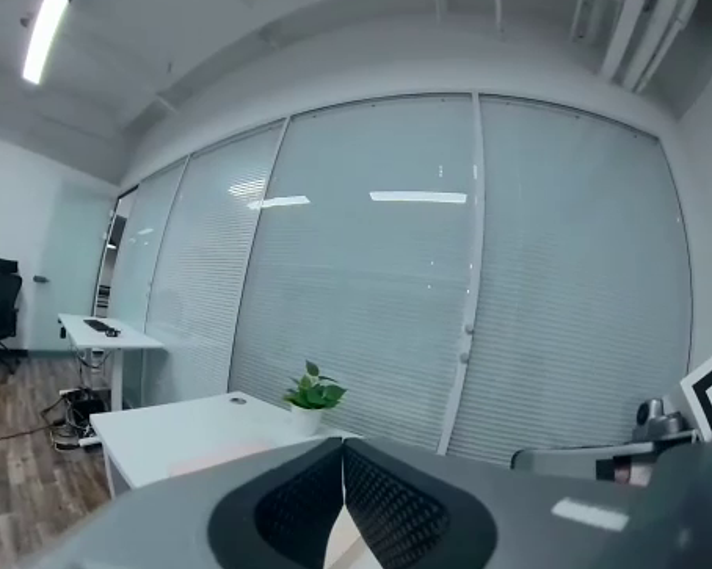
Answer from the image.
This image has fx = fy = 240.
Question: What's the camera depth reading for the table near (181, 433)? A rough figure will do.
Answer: ~18 inches.

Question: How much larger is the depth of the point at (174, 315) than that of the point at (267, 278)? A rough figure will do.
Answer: ~9 inches.

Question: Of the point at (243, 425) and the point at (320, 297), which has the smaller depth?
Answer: The point at (243, 425).

